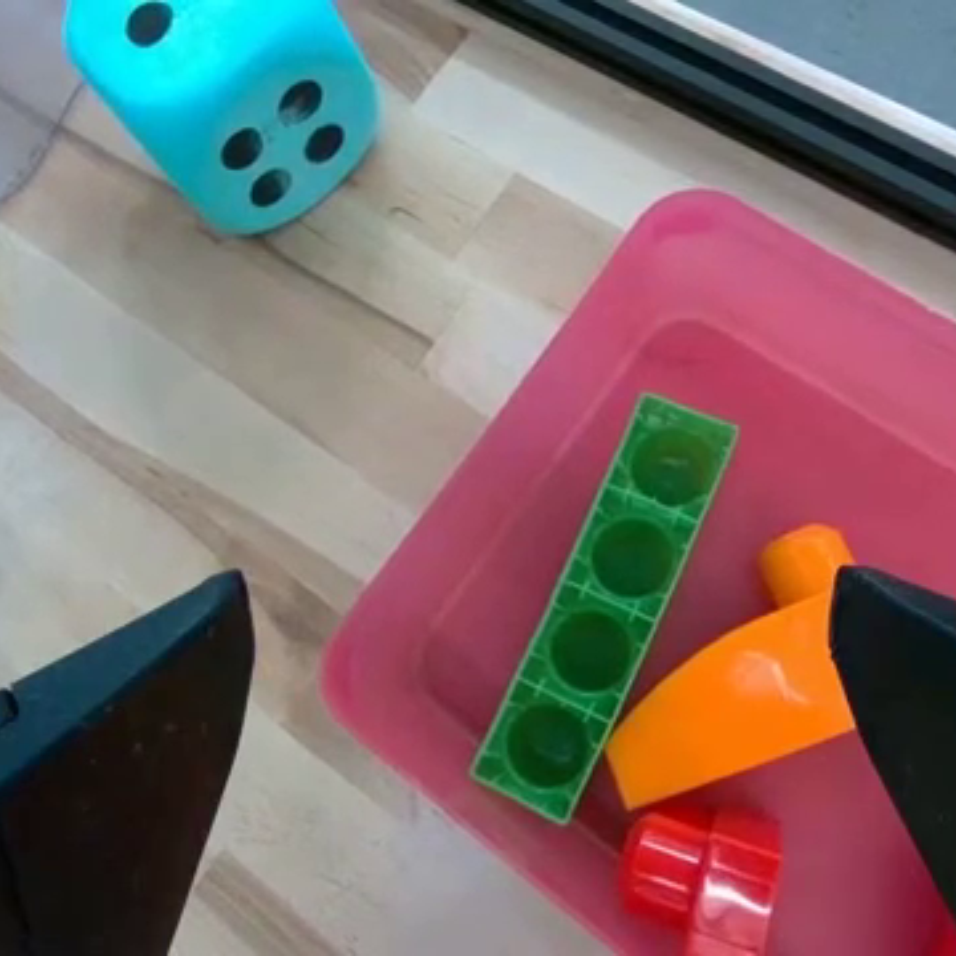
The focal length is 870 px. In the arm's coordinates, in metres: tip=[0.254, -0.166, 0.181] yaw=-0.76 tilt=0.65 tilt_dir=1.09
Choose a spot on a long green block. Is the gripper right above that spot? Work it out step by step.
Long green block: at (604, 630)
Going straight down, the gripper lands at: (624, 668)
Offset right in the picture ≈ -0.005 m
Offset up in the picture ≈ 0.011 m
Picture right, in the arm's axes = (cos(yaw), sin(yaw)) = (cos(-0.76), sin(-0.76)) = (0.725, -0.689)
Picture up, in the arm's axes = (-sin(yaw), cos(yaw)) = (0.689, 0.725)
Move = offset right * picture right + offset up * picture up = -0.005 * (0.725, -0.689) + 0.011 * (0.689, 0.725) = (0.004, 0.011) m
Goal = tip + move = (0.254, -0.166) + (0.004, 0.011) = (0.258, -0.155) m
Distance to move = sqrt(0.004^2 + 0.011^2) = 0.012 m
Lined up (within 0.02 m)? 0.012 < 0.02, so yes
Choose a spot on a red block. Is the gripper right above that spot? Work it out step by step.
Red block: at (702, 869)
Going straight down, the gripper lands at: (624, 668)
Offset right in the picture ≈ 0.019 m
Offset up in the picture ≈ -0.051 m
Picture right, in the arm's axes = (cos(yaw), sin(yaw)) = (cos(-0.76), sin(-0.76)) = (0.725, -0.689)
Picture up, in the arm's axes = (-sin(yaw), cos(yaw)) = (0.689, 0.725)
Move = offset right * picture right + offset up * picture up = 0.019 * (0.725, -0.689) + (-0.051) * (0.689, 0.725) = (-0.021, -0.050) m
Goal = tip + move = (0.254, -0.166) + (-0.021, -0.050) = (0.233, -0.216) m
Distance to move = sqrt((-0.021)^2 + (-0.050)^2) = 0.054 m
Lined up (within 0.02 m)? 0.054 >= 0.02, so no
